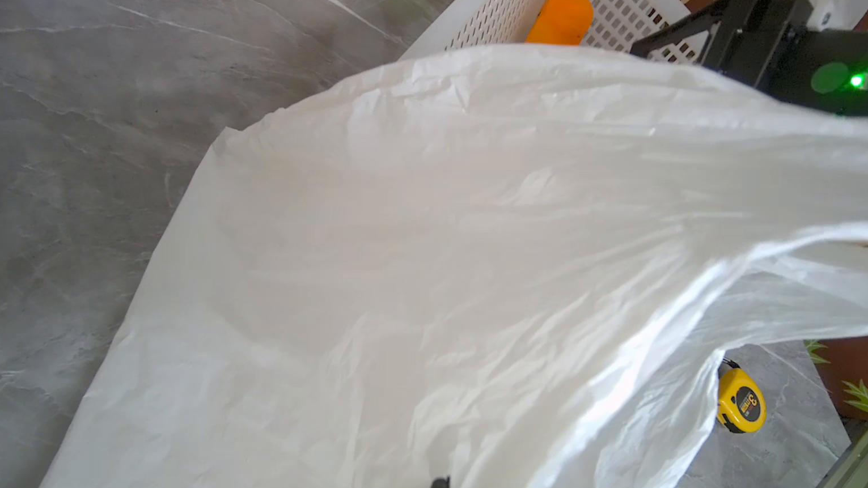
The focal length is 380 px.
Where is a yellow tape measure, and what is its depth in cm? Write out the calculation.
Location: (741, 411)
Edges: (741, 432), (743, 371)
Size in pixels = √((743 − 741)² + (432 − 371)²) = 61 px
True size ≈ 6.3 cm
Depth = focal length × true size / size in pixels = 380 × 6.3 / 61 = 39.2 cm
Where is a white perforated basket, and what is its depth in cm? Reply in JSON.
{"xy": [491, 15], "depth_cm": 33.7}
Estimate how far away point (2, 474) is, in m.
0.225
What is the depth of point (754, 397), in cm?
42.2
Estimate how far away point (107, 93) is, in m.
0.291
